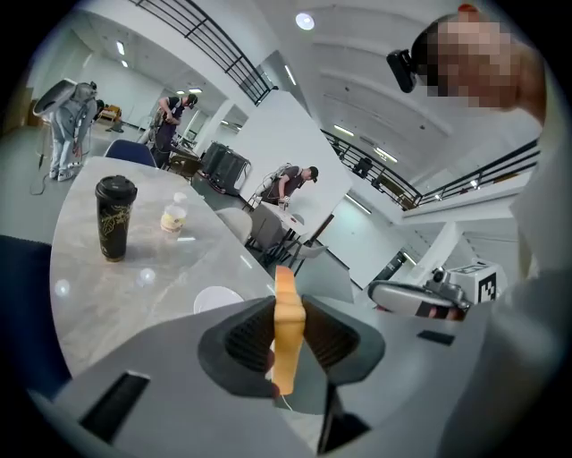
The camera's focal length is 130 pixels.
Checking: how far is the plate at (x=218, y=298) from my camera right now? 32 cm.
whats closer to the camera the bread at (x=289, y=326) or the point at (x=350, y=133) The bread at (x=289, y=326).
Distance of the point at (x=399, y=172) from the lens? 369 cm.
How far is the point at (x=332, y=198) from me, looking through this camera? 267 cm.
Estimate depth: the point at (x=407, y=266). 383 cm.
